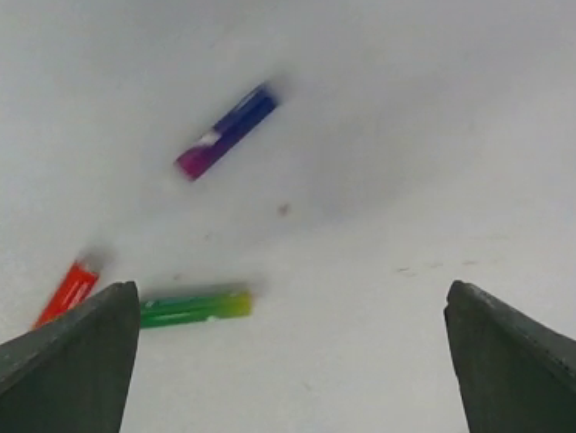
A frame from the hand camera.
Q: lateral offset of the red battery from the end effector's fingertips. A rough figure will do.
left by 3 inches

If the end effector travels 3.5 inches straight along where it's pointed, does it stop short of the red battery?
no

